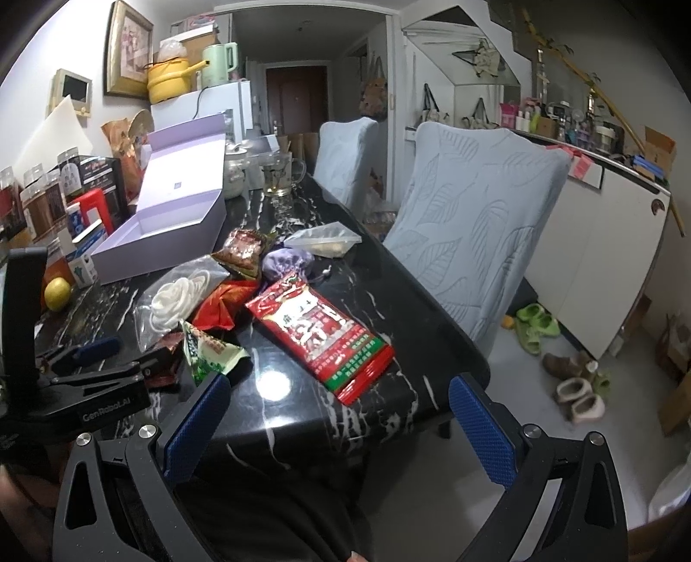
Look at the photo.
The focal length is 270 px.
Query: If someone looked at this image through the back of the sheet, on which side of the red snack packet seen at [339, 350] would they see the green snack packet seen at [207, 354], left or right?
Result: right
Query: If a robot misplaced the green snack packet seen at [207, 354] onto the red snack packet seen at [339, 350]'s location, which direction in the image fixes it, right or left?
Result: left
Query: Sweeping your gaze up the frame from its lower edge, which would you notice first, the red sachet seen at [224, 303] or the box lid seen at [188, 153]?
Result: the red sachet
